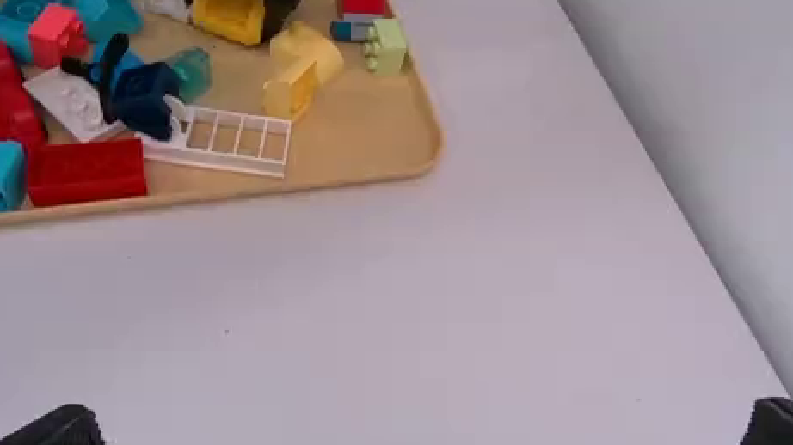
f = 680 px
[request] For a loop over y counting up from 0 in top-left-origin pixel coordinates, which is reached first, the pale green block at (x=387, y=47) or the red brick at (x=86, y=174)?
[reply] the pale green block
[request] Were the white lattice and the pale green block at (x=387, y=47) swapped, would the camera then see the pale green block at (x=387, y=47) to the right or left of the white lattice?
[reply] left
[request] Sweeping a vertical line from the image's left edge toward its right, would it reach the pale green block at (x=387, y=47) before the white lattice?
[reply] no
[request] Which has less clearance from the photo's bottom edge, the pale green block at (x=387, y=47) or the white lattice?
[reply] the white lattice
